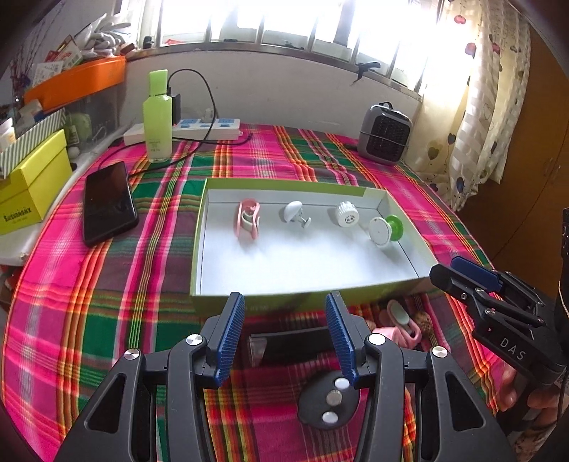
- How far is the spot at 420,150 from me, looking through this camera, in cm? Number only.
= 62.4
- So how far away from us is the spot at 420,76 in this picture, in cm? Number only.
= 49.9
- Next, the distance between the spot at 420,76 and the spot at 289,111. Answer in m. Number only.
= 0.519
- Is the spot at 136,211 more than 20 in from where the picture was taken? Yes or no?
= no
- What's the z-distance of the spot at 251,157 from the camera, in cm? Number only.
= 35.0
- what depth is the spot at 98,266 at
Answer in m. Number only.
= 0.161
